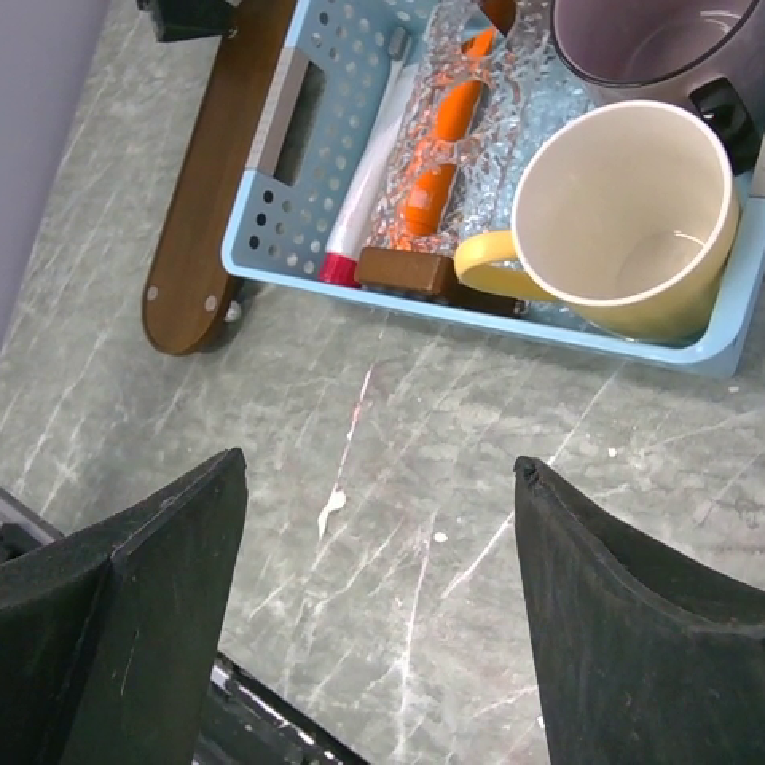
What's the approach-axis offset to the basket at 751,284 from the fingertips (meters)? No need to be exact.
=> About 0.10m
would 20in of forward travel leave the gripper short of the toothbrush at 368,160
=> No
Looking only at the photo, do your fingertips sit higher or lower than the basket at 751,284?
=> Lower
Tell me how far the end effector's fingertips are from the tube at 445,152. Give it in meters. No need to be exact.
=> About 0.29m
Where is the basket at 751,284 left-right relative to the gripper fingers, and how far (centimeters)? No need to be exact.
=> Right by 13cm
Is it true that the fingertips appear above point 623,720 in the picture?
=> Yes
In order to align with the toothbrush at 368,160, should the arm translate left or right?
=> Left
